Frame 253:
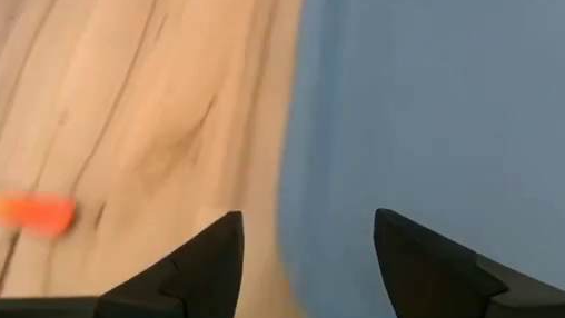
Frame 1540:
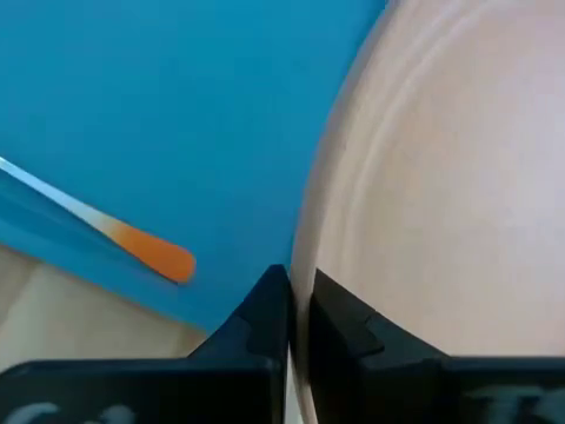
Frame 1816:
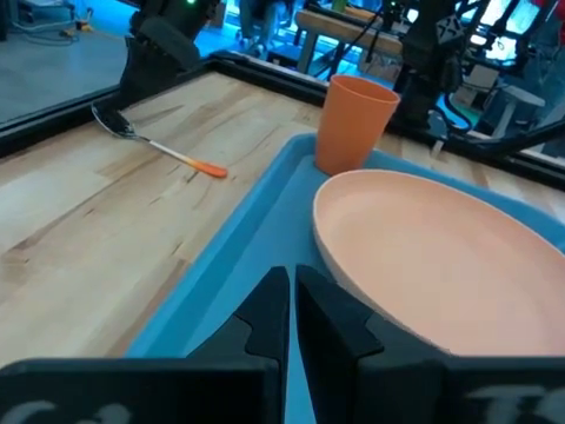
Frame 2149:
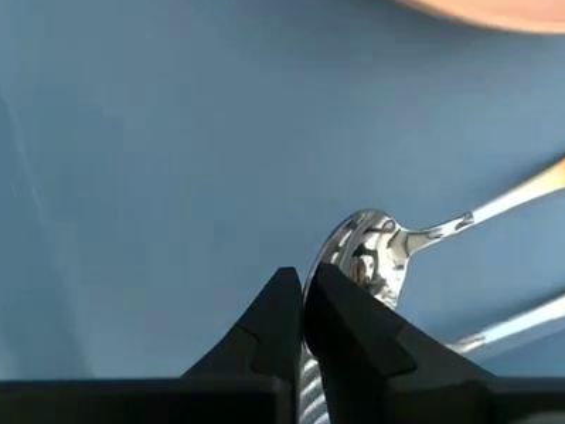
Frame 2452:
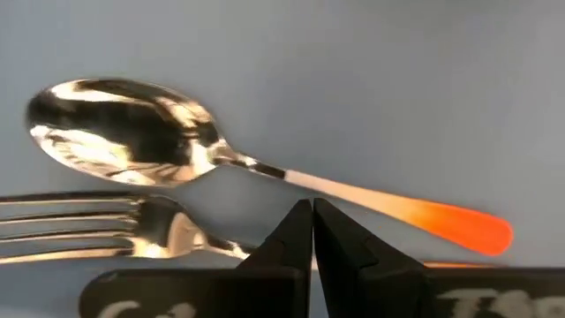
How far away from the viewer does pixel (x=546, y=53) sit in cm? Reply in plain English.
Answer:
From the look of it, pixel (x=546, y=53) is 10.4 centimetres from the camera.
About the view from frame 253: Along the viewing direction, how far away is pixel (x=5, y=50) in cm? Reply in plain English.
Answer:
The depth of pixel (x=5, y=50) is 20.2 centimetres.
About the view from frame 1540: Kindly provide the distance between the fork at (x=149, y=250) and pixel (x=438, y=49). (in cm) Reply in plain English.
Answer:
A string stretched from the fork at (x=149, y=250) to pixel (x=438, y=49) would measure 17.1 centimetres.
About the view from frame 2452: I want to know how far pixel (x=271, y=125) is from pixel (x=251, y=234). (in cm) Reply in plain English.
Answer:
The real-world distance between pixel (x=271, y=125) and pixel (x=251, y=234) is approximately 4.6 centimetres.
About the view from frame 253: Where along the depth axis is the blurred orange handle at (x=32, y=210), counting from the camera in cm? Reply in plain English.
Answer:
The z-distance from the camera to the blurred orange handle at (x=32, y=210) is 16.1 centimetres.
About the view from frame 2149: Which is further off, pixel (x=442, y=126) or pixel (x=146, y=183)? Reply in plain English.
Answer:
Of pixel (x=442, y=126) and pixel (x=146, y=183), the more distant from the viewpoint is pixel (x=442, y=126).
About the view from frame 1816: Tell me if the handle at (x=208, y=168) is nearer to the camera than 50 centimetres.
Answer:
Yes
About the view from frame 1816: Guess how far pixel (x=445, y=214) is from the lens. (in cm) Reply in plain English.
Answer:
Along the camera's viewing axis, pixel (x=445, y=214) is 42.5 centimetres out.
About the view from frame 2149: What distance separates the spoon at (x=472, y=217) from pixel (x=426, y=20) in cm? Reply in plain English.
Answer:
distance from the spoon at (x=472, y=217) to pixel (x=426, y=20) is roughly 6.4 centimetres
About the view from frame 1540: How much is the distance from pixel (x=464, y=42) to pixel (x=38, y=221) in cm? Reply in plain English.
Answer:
A straight line from pixel (x=464, y=42) to pixel (x=38, y=221) would be 19.3 centimetres long.
